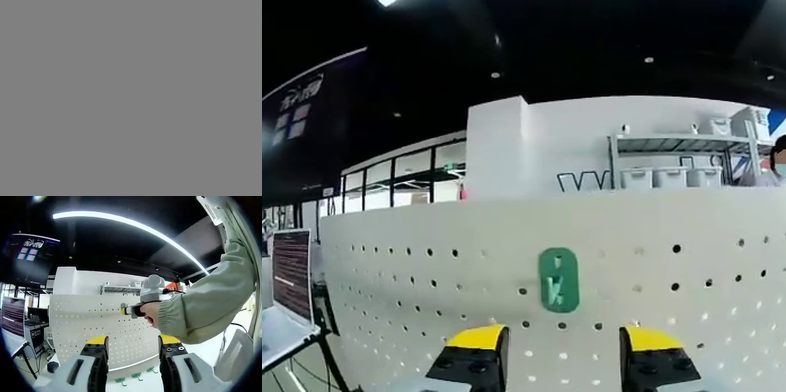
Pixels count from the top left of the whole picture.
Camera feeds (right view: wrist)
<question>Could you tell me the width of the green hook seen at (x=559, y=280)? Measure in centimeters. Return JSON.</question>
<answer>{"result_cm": 2.4}</answer>
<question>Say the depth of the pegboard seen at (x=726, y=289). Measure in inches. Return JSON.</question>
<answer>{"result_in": 5.2}</answer>
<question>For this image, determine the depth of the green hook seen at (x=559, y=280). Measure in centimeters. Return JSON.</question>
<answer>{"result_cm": 14.9}</answer>
